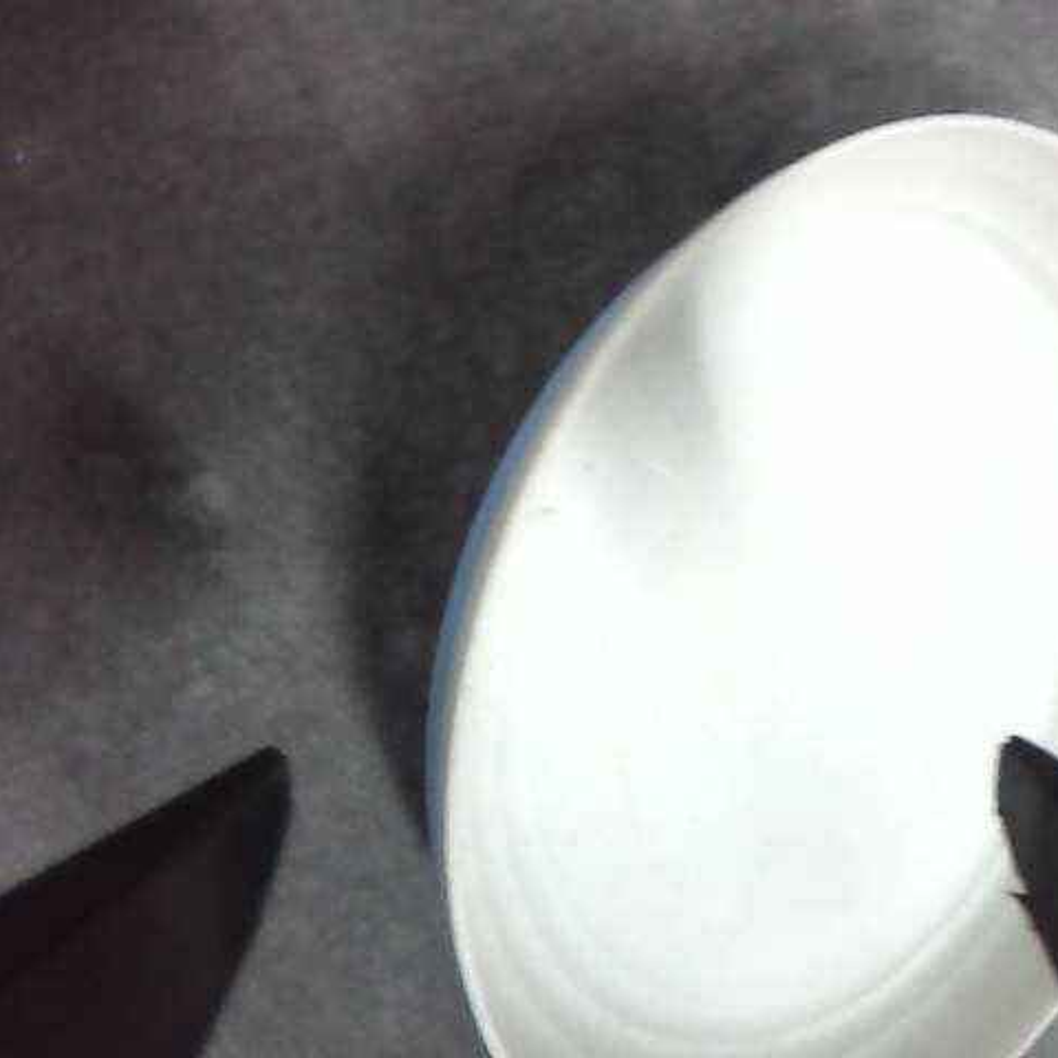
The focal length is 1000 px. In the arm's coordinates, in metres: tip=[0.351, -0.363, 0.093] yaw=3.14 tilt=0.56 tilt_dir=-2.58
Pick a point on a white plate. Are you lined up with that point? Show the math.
White plate: pixel (851, 618)
Where the gripper would land: (502, 684)
Offset right in the image ≈ 0.079 m
Offset up in the image ≈ 0.005 m
Image right, in the arm's axes = (cos(yaw), sin(yaw)) = (cos(3.14), sin(3.14)) = (-1.000, 0.002)
Image up, in the arm's axes = (-sin(yaw), cos(yaw)) = (-0.002, -1.000)
Move = offset right × image right + offset up × image up = 0.079 × (-1.000, 0.002) + 0.005 × (-0.002, -1.000) = (-0.079, -0.005) m
New position = tip + move = (0.351, -0.363) + (-0.079, -0.005) = (0.272, -0.368) m
Distance to move = √((-0.079)² + (-0.005)²) = 0.079 m
Lined up (within 0.02 m)? 0.079 ≥ 0.02, so no
